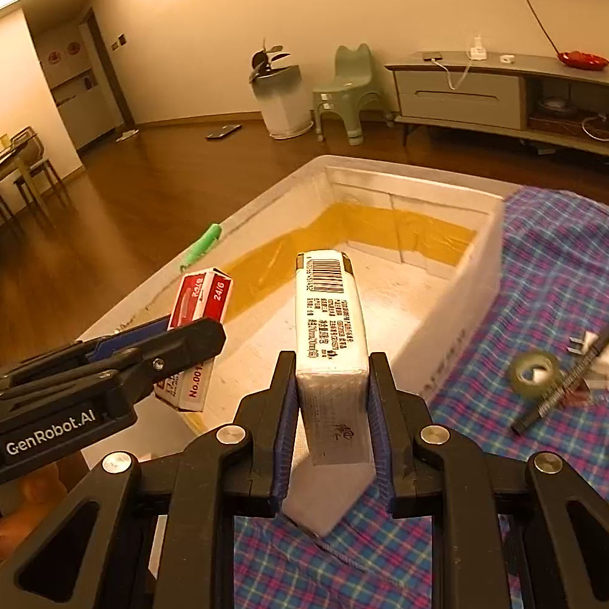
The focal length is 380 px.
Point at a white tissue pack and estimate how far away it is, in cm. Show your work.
Position in the image: (332, 334)
Endpoints: (297, 367), (368, 363)
Size in pixels = sqrt((368 - 297)^2 + (367 - 363)^2) = 71 px
Actual size: about 2.1 cm
Distance from the camera = focal length * actual size / size in pixels = 380 * 2.1 / 71 = 11.2 cm
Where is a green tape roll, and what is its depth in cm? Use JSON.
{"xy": [533, 372], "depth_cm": 29.6}
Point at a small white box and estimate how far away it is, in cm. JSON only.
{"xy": [606, 356], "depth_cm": 26.8}
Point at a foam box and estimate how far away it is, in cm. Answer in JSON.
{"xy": [478, 242], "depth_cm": 28.4}
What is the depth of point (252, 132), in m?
2.721
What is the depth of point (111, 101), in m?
4.493
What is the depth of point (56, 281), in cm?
173.0
